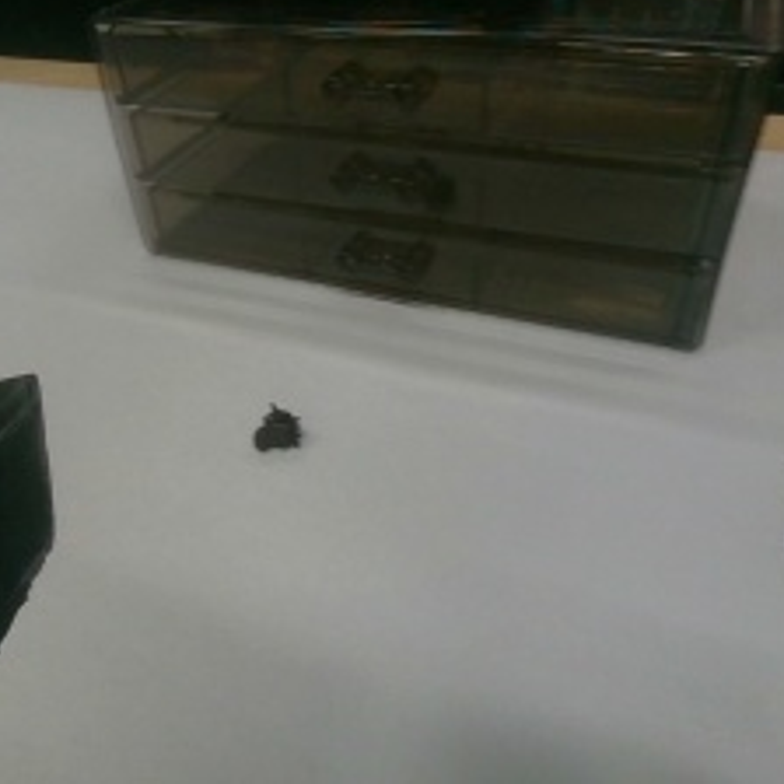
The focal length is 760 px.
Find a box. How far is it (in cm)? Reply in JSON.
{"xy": [432, 124], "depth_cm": 25.5}
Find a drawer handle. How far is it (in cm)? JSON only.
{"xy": [365, 85], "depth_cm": 25.6}
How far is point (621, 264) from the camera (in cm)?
25.7
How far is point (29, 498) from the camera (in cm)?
8.0
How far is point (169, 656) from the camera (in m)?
0.195
